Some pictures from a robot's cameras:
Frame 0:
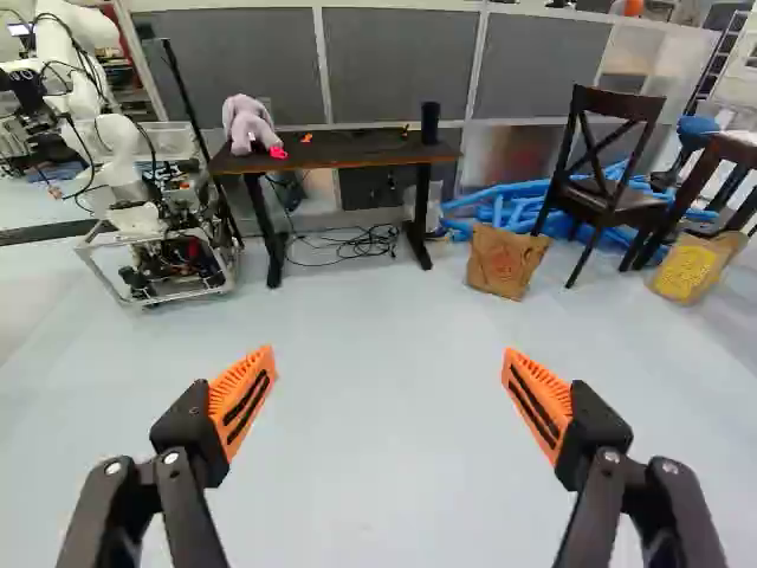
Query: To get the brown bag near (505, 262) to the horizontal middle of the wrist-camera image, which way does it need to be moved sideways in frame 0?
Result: left
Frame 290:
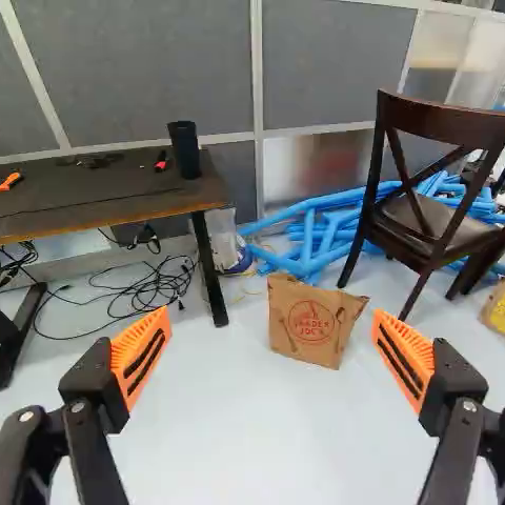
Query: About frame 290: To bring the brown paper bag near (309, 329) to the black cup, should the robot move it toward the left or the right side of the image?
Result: left
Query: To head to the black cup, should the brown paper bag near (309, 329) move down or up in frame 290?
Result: up
